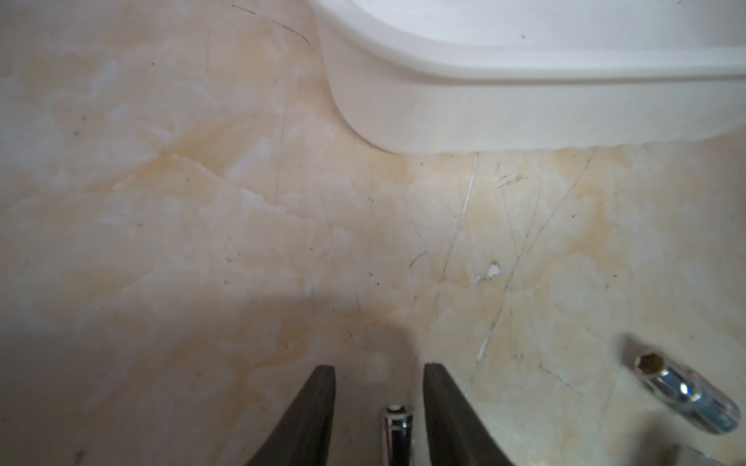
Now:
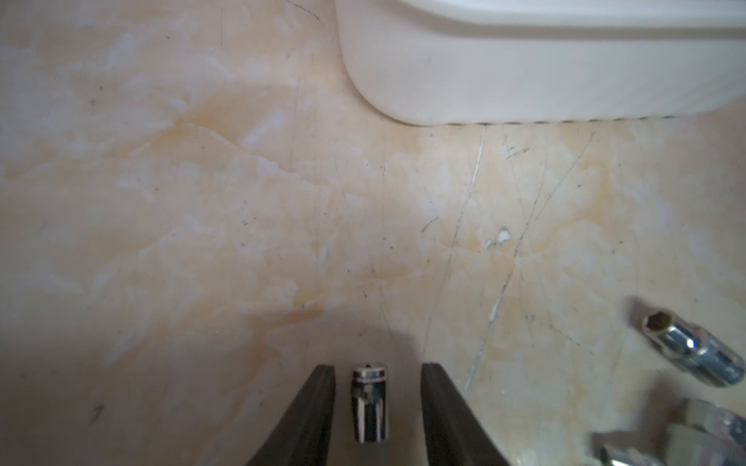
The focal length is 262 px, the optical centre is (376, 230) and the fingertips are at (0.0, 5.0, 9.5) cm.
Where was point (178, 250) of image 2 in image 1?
[161, 289]
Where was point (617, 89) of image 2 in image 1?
[611, 124]
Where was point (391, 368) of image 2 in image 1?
[376, 413]
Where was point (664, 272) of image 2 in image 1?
[659, 307]
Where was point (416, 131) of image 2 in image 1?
[405, 160]
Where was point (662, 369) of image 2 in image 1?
[655, 411]
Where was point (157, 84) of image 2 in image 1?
[142, 113]
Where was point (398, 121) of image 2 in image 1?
[386, 151]
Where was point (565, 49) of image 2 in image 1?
[552, 96]
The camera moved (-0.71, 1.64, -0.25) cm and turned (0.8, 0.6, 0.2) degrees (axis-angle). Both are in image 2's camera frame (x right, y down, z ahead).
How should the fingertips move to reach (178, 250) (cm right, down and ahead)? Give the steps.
In image 1: (161, 289)
Lens distortion: small
Without the rotation = (161, 289) rotated by (-0.8, -0.6, -0.2) degrees = (156, 294)
Disparity in y = 294 − 250 = 44 px
Pixels from centre = 294 − 230 = 64 px
Depth = (focal length × move down − pixels from centre × move ahead) / disparity = (262 × 1.64 − 64 × (-0.25)) / 44 = (429.68 − (-16)) / 44 = 445.68 / 44 = 10.1 cm
Right of the camera = (x − centre x) × depth / focal length = (178 − 376) × 10.1 / 262 = -7.6 cm
Down from the camera = (y − centre y) × depth / focal length = (250 − 230) × 10.1 / 262 = 0.8 cm
From the fingertips = (right, down, depth) − fingertips = (-7.6, 0.8, 10.1) − (0.0, 5.0, 9.5) = (-7.6, -4.2, 0.6) cm
Between the fingers? no
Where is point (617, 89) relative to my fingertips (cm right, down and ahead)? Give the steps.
In image 1: (611, 124)
Lens distortion: small
Without the rotation = (611, 124) rotated by (-0.8, -0.6, -0.2) degrees = (604, 128)
Disparity in y = 128 − 89 = 39 px
Pixels from centre = 128 − 230 = -102 px
Depth = (focal length × move down − pixels from centre × move ahead) / disparity = (262 × 1.64 − (-102) × (-0.25)) / 39 = (429.68 − 25.5) / 39 = 404.18 / 39 = 10.4 cm
Right of the camera ≈ 9.6 cm
Down from the camera ≈ -5.2 cm
From the fingertips = (right, down, depth) − fingertips = (9.6, -5.2, 10.4) − (0.0, 5.0, 9.5) = (9.6, -10.2, 0.9) cm
Between the fingers? no
